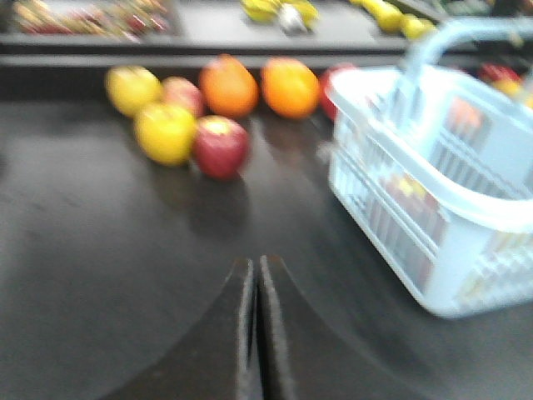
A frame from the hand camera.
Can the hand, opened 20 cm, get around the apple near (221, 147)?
yes

